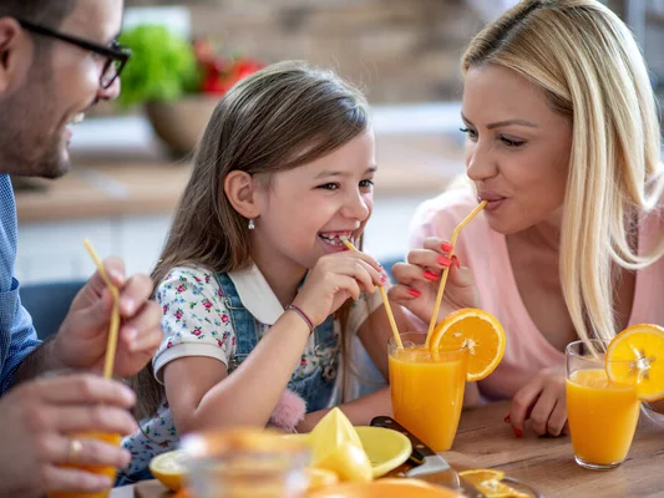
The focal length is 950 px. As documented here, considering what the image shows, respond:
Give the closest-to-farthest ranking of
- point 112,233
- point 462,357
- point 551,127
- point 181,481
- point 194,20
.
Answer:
1. point 181,481
2. point 462,357
3. point 551,127
4. point 112,233
5. point 194,20

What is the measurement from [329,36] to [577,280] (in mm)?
2498

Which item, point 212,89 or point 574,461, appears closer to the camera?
point 574,461

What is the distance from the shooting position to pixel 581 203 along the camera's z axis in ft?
5.54

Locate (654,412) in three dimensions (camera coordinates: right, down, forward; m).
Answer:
(0.50, 0.25, 1.48)

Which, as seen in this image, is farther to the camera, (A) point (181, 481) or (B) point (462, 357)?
(B) point (462, 357)

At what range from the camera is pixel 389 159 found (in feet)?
11.2

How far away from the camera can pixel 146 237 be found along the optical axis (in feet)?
9.65

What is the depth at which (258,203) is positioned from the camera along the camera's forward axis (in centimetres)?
171

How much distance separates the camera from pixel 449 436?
1.38 m

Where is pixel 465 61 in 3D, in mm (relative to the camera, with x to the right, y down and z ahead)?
(249, -351, 1784)

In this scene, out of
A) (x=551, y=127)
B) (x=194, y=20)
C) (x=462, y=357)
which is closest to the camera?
(x=462, y=357)

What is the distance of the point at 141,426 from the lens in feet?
5.60

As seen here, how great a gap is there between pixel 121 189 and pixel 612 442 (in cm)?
201

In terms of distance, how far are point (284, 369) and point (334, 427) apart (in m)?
0.32

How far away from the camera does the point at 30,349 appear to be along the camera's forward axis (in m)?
1.59

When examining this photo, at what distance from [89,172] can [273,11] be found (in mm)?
1123

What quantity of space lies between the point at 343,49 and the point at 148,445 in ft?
8.63

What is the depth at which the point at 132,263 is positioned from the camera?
2988mm

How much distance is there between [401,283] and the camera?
1.70 metres

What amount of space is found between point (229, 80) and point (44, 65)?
2.18 metres

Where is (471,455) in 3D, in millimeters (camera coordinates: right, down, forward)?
(198, 292, 1351)
